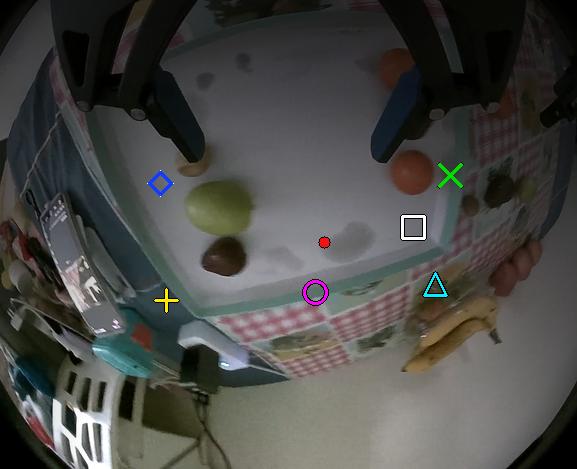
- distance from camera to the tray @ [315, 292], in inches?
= 8.6
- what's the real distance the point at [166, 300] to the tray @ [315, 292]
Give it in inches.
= 7.3
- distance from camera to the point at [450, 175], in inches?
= 6.9
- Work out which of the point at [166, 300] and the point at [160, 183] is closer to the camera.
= point at [160, 183]
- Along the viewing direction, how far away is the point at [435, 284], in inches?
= 11.2
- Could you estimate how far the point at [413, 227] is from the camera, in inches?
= 8.7
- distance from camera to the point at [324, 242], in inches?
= 8.4
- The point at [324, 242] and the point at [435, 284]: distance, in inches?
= 8.7
